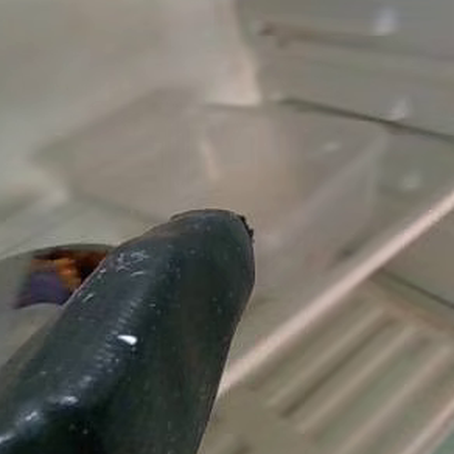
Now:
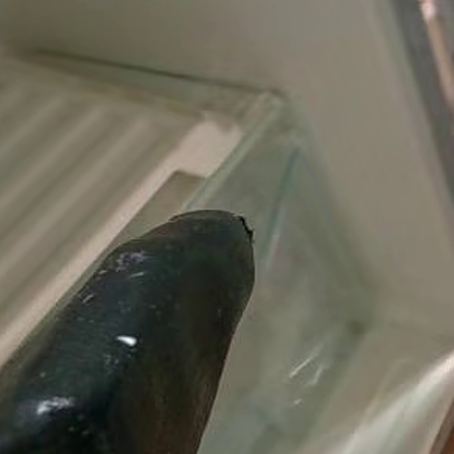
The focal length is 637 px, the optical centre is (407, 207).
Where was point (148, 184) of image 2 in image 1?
[445, 400]
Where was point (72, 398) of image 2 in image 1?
on the gripper
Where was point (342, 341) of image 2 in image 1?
out of view
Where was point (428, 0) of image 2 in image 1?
out of view
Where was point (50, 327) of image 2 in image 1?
on the gripper
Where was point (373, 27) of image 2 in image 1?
out of view
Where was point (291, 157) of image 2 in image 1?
out of view
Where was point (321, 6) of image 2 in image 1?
out of view
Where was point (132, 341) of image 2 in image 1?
on the gripper
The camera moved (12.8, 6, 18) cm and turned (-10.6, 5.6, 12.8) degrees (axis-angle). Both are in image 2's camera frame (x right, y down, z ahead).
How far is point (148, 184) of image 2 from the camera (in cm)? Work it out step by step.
Match in image 1: (445, 400)
Lens distortion: small
With the camera's turn undone = (445, 400) rotated by (10.6, -5.6, -12.8) degrees = (410, 271)
Disparity in x = 410 - 148 = 262 px
Pixels from centre = 410 - 407 = 3 px
Depth = (focal length * move right - pixels from centre * move ahead) / disparity = (637 * 12.8 - 3 * 18) / 262 = (8153.6 - 54) / 262 = 8099.6 / 262 = 30.9 cm
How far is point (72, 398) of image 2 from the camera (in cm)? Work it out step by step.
Match in image 1: it moves with the camera, so can't triangulate
Depth by eye ≈ 5.6 cm
